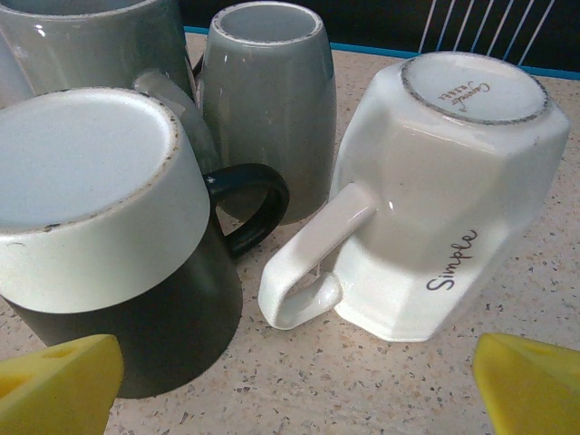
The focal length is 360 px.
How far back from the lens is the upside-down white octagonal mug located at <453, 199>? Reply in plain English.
Around 10 centimetres.
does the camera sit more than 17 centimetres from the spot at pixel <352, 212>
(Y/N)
N
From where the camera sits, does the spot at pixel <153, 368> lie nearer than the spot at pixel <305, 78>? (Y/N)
Y
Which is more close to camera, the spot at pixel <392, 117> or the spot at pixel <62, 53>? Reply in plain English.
The closer one is the spot at pixel <392, 117>.
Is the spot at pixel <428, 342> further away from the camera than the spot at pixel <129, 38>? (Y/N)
Y
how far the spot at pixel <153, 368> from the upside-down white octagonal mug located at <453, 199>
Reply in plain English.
Best guess: 12 centimetres.
